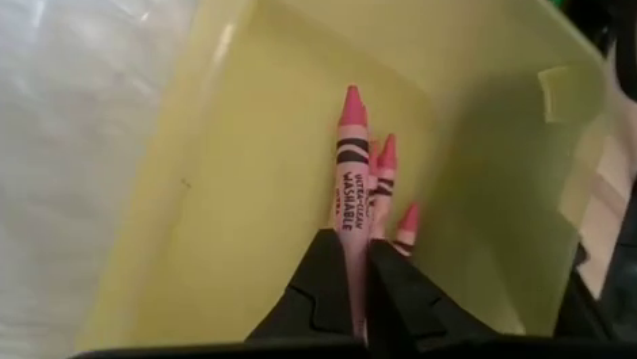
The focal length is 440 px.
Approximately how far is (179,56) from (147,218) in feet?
0.169

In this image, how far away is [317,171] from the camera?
16.5 centimetres

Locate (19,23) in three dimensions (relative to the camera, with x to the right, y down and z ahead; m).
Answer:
(-0.079, -0.041, 0.114)

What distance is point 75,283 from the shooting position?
127 millimetres

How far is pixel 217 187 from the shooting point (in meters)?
0.146

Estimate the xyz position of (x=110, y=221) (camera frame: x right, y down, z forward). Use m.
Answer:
(-0.062, 0.013, 0.130)

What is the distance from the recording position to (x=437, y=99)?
0.621 feet

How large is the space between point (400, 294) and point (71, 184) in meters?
0.100

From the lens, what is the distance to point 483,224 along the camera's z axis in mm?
168

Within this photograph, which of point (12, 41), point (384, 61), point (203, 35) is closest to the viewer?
point (12, 41)

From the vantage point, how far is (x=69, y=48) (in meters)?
0.120

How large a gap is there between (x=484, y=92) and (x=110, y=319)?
16.1 cm

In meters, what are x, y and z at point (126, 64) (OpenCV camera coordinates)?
(-0.056, -0.034, 0.128)

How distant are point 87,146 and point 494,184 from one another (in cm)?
14.2

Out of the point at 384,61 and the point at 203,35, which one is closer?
the point at 203,35

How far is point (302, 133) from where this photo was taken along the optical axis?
160 millimetres

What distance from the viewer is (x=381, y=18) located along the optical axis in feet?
0.546

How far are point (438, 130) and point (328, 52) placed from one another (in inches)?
2.45

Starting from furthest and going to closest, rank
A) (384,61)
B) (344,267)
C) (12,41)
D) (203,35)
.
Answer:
(384,61) > (203,35) > (12,41) > (344,267)

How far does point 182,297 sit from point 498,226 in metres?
0.115

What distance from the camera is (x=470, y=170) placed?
0.182 meters

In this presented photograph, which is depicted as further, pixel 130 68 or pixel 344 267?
pixel 130 68

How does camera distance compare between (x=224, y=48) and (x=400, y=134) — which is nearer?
(x=224, y=48)
